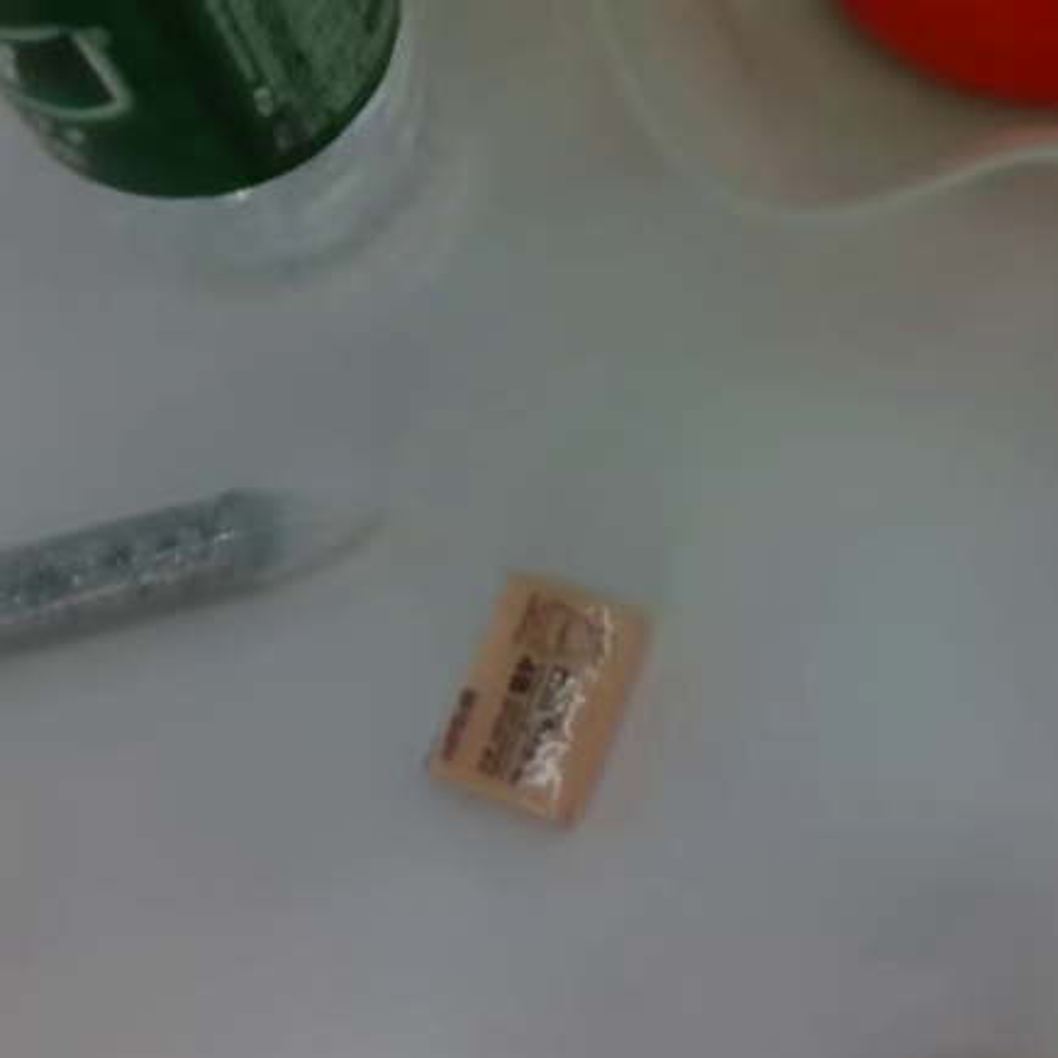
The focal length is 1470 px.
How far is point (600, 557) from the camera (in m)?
0.224
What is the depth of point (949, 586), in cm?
22.0
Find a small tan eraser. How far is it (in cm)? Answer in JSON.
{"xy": [542, 695], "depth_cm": 20.7}
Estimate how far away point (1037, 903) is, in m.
0.208
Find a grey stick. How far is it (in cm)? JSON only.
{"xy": [79, 588], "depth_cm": 21.5}
